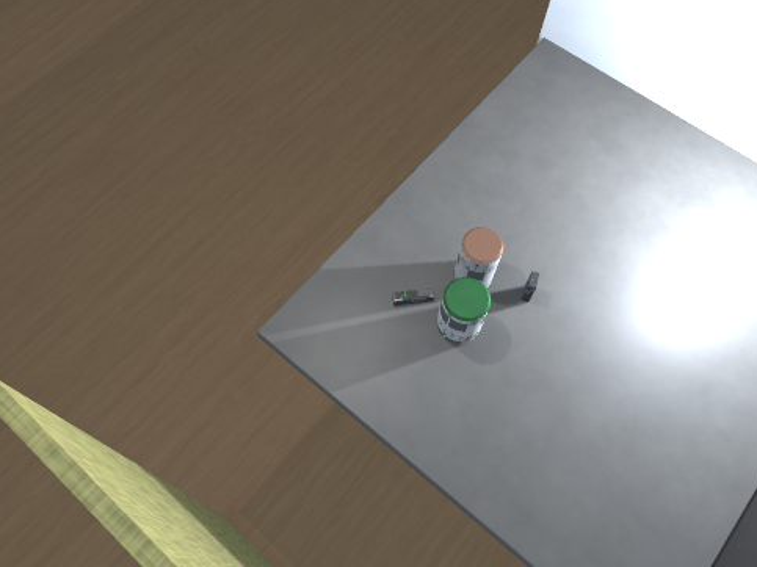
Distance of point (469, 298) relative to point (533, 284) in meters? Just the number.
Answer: 0.132
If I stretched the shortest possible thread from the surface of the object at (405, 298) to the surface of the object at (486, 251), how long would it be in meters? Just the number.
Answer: 0.045
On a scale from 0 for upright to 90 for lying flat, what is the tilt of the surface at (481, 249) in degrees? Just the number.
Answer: 90
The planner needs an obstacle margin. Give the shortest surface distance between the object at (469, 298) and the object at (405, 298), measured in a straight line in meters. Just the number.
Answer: 0.021
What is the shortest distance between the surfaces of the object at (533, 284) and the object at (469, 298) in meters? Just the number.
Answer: 0.080
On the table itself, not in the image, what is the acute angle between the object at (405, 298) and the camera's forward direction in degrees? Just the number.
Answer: 80
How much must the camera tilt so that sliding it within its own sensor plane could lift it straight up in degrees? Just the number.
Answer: 66
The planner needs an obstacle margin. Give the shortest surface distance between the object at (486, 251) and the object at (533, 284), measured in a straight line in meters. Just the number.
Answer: 0.057
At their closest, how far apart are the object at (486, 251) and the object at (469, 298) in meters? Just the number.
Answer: 0.022
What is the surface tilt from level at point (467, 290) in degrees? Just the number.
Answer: 0
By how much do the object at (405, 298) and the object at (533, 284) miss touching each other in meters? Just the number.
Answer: 0.150
